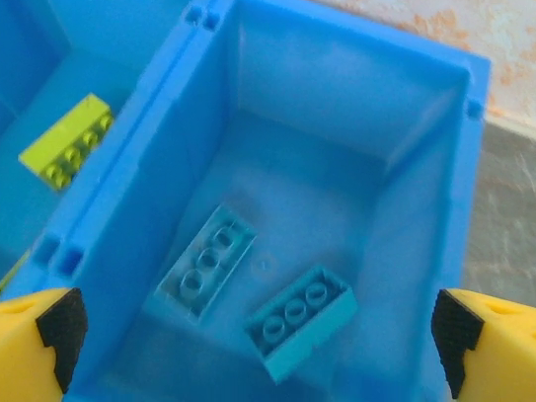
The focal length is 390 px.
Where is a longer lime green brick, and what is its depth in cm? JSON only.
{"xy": [54, 157], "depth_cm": 24.9}
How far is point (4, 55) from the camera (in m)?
0.264
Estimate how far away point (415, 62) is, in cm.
21.0
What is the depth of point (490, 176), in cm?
30.4
